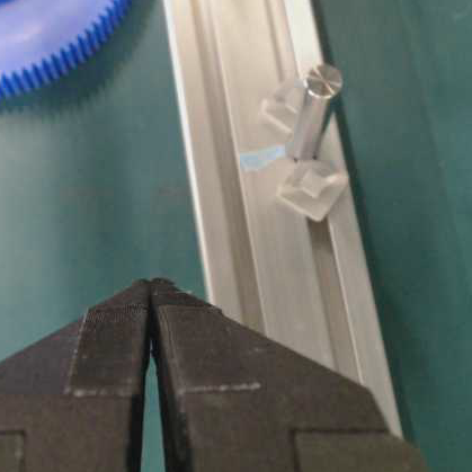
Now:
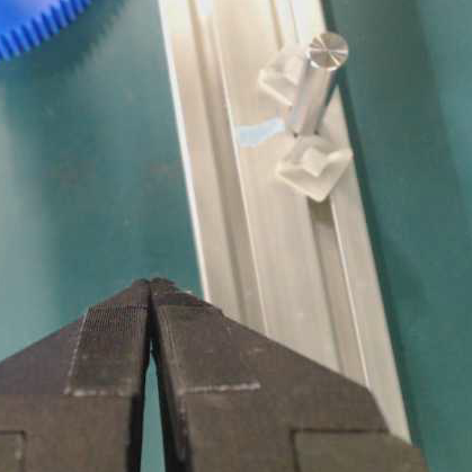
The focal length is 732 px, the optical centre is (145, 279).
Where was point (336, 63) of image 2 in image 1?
[331, 92]
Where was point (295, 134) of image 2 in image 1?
[295, 159]
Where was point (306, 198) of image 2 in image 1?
[306, 218]
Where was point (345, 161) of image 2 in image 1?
[341, 184]
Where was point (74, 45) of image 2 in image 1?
[90, 79]
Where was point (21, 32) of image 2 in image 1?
[41, 65]
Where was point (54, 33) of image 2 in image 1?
[72, 67]
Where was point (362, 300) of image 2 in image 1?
[358, 313]
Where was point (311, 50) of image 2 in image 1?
[308, 78]
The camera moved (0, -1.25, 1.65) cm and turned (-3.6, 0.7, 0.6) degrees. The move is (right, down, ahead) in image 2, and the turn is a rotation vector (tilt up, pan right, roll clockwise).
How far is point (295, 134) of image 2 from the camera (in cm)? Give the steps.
Same point in image 1: (295, 159)
Lens distortion: small
Corrected for the turn = (295, 159) rotated by (3.6, -0.7, -0.6) degrees = (286, 110)
Disparity in y = 110 − 134 = -24 px
Pixels from centre = 110 − 279 = -169 px
Depth = (focal length × move down − pixels from centre × move ahead) ÷ disparity = (732 × (-1.25) − (-169) × 1.65) ÷ (-24) = (-915 − (-278.85)) ÷ (-24) = -636.15 ÷ (-24) = 26.5 cm
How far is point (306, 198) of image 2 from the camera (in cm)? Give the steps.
Same point in image 1: (306, 218)
Lens distortion: small
Corrected for the turn = (306, 218) rotated by (3.6, -0.7, -0.6) degrees = (297, 170)
Disparity in y = 170 − 198 = -28 px
Pixels from centre = 170 − 279 = -109 px
Depth = (focal length × move down − pixels from centre × move ahead) ÷ disparity = (732 × (-1.25) − (-109) × 1.65) ÷ (-28) = (-915 − (-179.85)) ÷ (-28) = -735.15 ÷ (-28) = 26.3 cm
